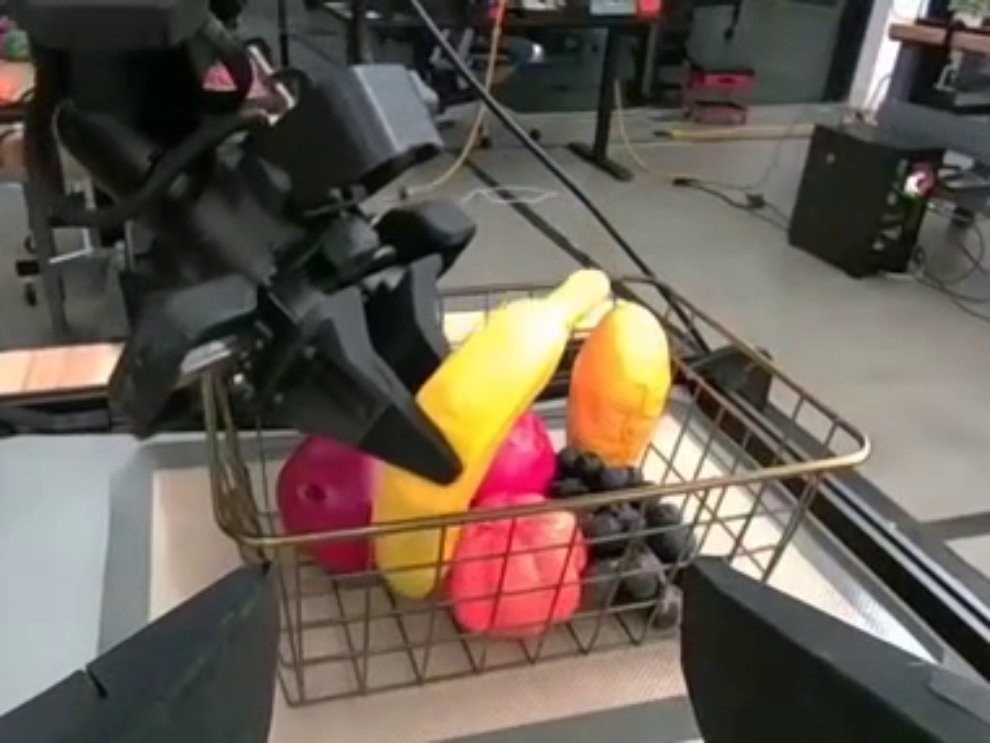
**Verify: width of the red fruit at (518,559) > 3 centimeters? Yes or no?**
yes

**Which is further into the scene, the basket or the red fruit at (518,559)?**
basket

